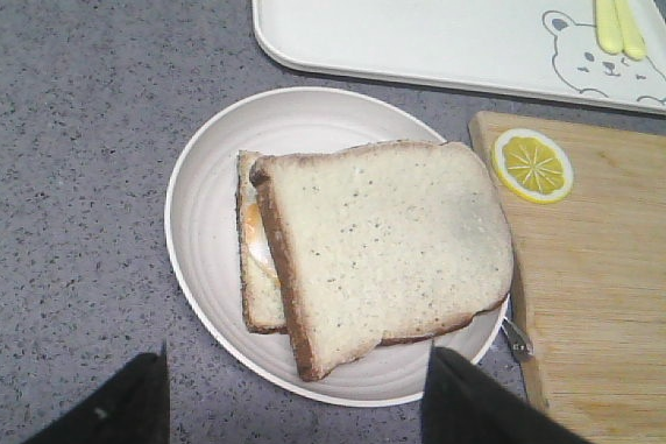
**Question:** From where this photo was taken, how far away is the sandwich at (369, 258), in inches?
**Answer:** 11.6in

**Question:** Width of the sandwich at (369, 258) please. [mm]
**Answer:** 106mm

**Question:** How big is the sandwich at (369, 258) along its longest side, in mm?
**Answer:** 157mm

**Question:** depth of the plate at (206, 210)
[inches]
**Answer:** 12.9in

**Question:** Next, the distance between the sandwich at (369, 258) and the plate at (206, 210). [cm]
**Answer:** 9.8cm

